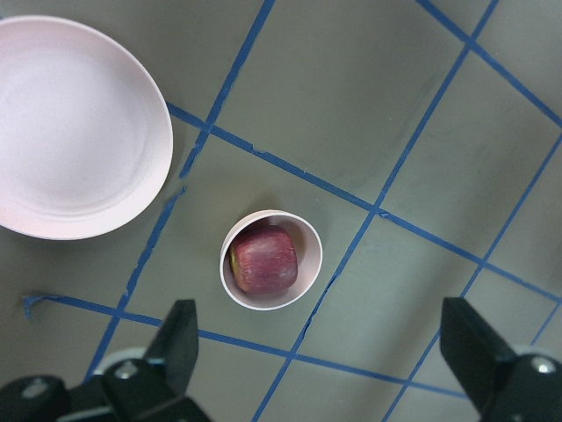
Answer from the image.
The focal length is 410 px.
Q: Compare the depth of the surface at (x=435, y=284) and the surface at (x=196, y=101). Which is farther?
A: It's the surface at (x=435, y=284).
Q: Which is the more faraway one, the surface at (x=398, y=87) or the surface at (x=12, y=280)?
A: Probably the surface at (x=398, y=87).
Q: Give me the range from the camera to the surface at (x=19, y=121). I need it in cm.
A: 37.4 centimeters from the camera.
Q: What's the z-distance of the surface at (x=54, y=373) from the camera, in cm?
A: Maybe 47.1 centimeters.
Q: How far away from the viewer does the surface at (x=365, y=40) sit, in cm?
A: I'd estimate 45.7 centimeters.
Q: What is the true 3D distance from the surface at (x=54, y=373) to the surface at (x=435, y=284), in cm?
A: About 52.2 centimeters apart.
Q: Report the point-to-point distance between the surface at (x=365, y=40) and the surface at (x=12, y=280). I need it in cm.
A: Estimated: 45.5 centimeters.
